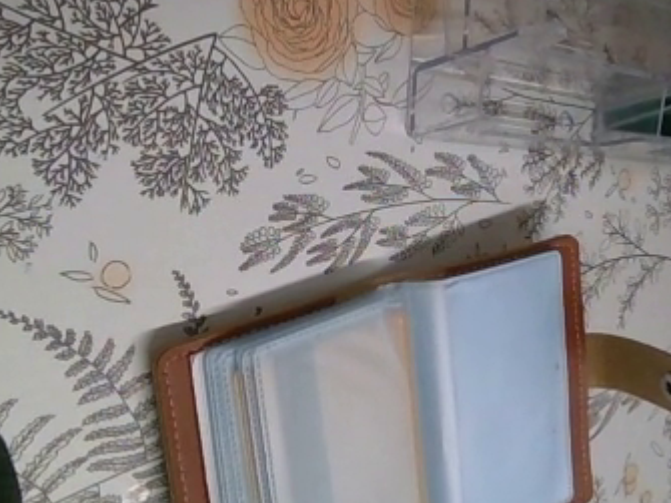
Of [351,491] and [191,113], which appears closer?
[191,113]

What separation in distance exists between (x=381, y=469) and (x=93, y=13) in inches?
6.06

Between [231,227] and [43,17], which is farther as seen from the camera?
[231,227]

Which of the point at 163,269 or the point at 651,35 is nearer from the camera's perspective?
the point at 163,269

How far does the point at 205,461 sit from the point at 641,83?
0.21m

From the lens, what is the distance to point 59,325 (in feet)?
0.63

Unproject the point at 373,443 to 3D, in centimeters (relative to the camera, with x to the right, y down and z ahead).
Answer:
(1.2, 5.7, 23.9)

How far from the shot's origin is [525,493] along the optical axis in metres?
0.28

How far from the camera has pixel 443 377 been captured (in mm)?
249

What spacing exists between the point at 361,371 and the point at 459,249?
64 mm

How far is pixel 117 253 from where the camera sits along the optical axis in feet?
0.65

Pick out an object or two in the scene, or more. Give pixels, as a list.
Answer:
- clear plastic tray (511, 89)

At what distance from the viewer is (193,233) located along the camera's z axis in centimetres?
21.1

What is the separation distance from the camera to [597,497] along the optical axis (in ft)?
1.11

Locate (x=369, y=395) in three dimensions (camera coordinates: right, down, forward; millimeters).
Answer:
(10, 42, 235)

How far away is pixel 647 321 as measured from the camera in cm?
34.8

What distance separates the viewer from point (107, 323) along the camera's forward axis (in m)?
0.20

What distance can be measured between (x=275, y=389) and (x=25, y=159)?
3.43 inches
